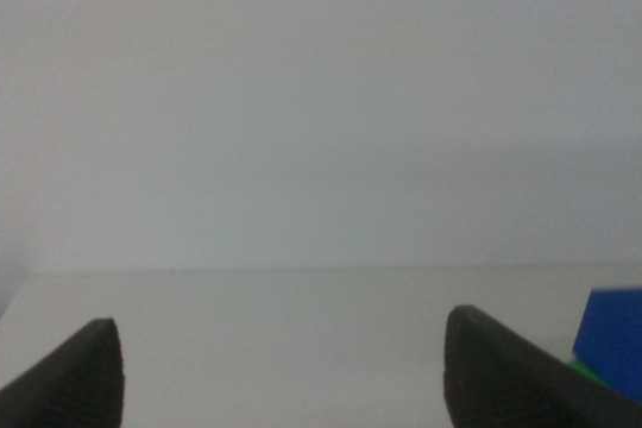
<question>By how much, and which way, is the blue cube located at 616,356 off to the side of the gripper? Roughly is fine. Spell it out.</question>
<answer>Right: nineteen centimetres</answer>
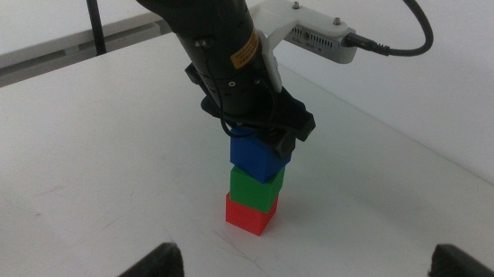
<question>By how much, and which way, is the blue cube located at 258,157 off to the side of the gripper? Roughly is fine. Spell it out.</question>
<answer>Left: four centimetres</answer>
